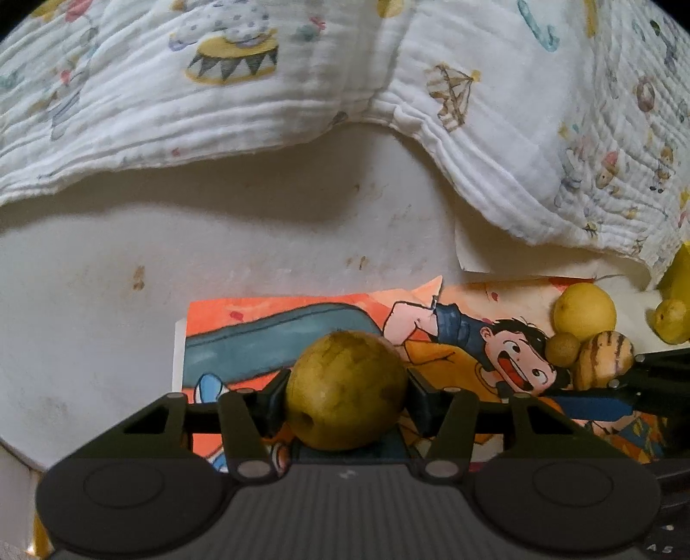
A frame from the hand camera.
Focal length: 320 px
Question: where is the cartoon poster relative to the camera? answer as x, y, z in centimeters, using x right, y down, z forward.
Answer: (7.7, 2.4, 21.5)

